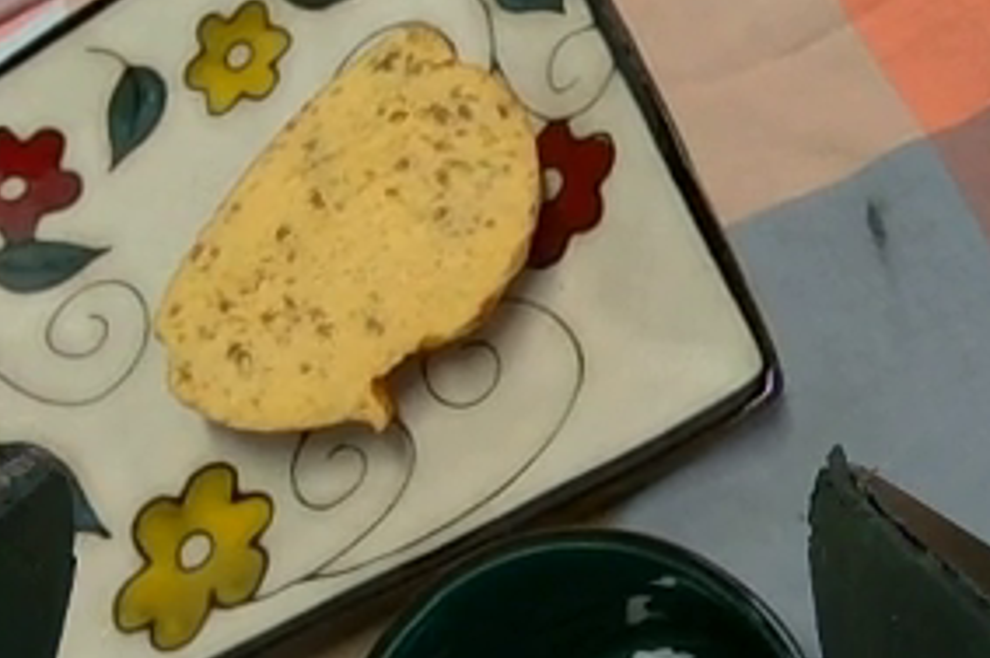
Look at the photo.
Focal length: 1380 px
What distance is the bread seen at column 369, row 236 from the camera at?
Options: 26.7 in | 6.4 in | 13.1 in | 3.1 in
13.1 in

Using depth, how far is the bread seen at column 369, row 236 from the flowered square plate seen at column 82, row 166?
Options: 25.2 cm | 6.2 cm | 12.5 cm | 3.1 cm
12.5 cm

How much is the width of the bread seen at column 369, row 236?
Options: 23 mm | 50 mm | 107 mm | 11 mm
107 mm

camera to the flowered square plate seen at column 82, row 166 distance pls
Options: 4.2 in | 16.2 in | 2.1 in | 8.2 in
16.2 in

